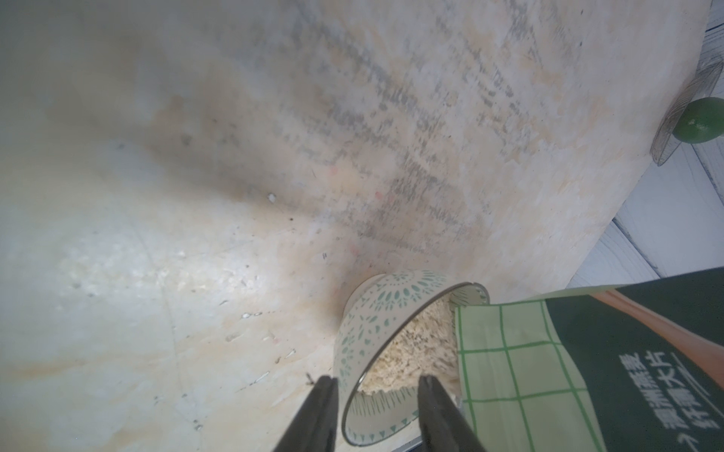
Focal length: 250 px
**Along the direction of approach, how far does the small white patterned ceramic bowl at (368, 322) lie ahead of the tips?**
~3.8 centimeters

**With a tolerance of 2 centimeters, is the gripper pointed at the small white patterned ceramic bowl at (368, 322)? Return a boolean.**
True

